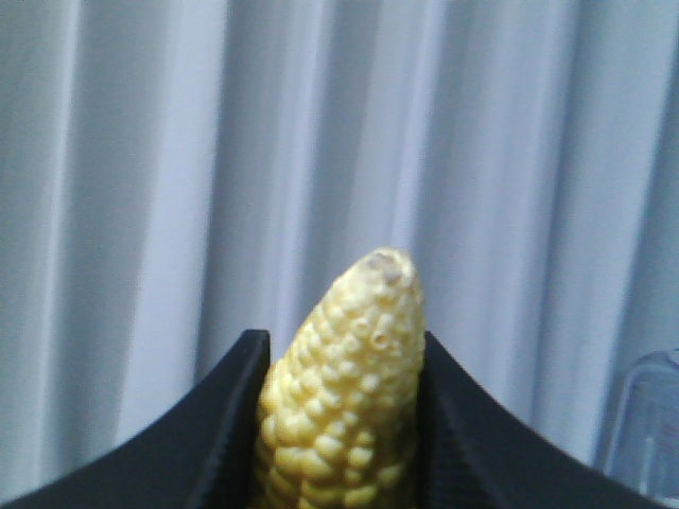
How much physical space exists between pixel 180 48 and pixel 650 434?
699 millimetres

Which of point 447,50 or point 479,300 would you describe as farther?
point 479,300

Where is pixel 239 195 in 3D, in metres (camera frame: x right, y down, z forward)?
(-0.119, -0.052, 0.624)

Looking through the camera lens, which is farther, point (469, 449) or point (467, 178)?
point (467, 178)

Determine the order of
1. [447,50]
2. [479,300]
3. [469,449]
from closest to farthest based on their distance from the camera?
1. [469,449]
2. [447,50]
3. [479,300]

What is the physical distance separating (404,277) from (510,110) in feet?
1.873

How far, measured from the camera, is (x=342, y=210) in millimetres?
630

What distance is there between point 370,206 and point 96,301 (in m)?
0.345

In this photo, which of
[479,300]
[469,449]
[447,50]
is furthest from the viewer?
[479,300]

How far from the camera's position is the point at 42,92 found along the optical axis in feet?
1.930

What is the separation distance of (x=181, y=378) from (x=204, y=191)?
22.3 centimetres

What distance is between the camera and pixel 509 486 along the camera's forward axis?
0.063 metres

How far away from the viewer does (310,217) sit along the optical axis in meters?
0.625

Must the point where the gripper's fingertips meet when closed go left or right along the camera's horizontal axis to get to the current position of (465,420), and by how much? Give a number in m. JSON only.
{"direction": "right", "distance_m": 0.019}

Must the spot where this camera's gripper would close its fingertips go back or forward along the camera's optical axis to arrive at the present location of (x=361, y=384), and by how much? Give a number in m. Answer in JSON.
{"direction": "back", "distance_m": 0.039}

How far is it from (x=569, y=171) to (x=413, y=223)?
195 millimetres

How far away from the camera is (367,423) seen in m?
0.079

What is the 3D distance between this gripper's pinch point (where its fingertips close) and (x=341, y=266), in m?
0.519

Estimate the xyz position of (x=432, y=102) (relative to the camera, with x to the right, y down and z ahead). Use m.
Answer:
(0.106, -0.157, 0.606)

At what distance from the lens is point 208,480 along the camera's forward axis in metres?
0.063

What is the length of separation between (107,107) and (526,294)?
537mm

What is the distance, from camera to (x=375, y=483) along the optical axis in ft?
0.207

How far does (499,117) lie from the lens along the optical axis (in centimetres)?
61.6

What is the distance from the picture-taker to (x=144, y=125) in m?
0.608

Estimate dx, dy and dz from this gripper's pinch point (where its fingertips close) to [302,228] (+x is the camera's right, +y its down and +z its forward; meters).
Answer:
(-0.044, -0.043, 0.505)

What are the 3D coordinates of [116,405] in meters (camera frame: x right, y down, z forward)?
(-0.269, 0.200, 0.638)
